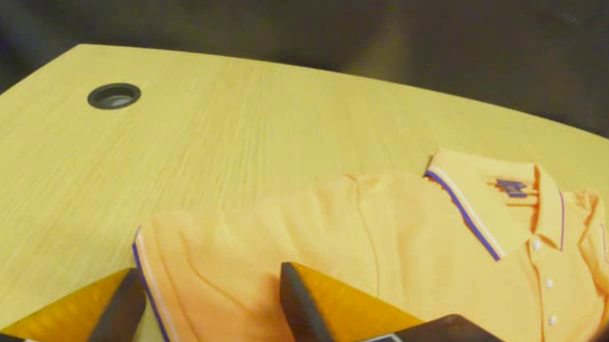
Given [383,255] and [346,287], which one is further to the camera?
[383,255]

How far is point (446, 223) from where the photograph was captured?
22.6 cm

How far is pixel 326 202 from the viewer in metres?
0.226

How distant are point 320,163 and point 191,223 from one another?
0.121 m

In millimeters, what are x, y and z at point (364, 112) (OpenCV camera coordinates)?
(70, -72, 352)

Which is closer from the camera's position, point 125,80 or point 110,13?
point 125,80

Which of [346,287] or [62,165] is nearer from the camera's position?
[346,287]

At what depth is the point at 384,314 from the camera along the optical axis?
0.108 metres

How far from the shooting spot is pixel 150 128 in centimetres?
25.4

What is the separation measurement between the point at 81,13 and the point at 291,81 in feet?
1.306

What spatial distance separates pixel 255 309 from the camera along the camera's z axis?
15.3cm

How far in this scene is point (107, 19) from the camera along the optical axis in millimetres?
398

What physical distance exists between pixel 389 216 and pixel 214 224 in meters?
0.117

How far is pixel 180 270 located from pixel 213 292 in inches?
0.93

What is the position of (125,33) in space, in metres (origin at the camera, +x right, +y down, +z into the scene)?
(-0.287, -0.259, 0.420)

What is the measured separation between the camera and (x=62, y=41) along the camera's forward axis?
0.415 metres

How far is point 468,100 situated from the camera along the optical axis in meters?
0.461
